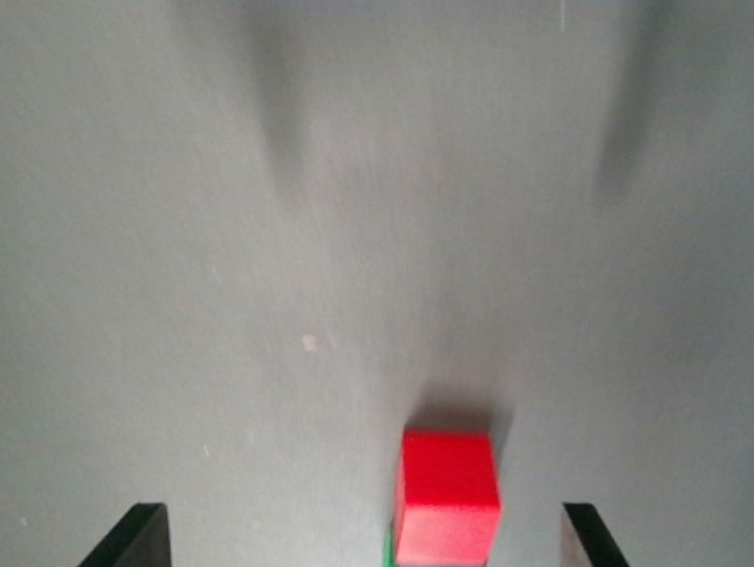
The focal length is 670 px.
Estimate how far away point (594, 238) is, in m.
0.205
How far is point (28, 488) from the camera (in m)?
0.292
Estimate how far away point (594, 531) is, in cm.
13.1
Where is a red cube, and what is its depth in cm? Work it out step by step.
Pixel: (446, 488)
Edges: (446, 564), (449, 433)
Apparent span = √((449 − 446)² + (564 − 433)²) = 131 px
Real span ≈ 4.9 cm
Depth = focal length × real span ÷ apparent span = 670 × 4.9 ÷ 131 = 25.1 cm
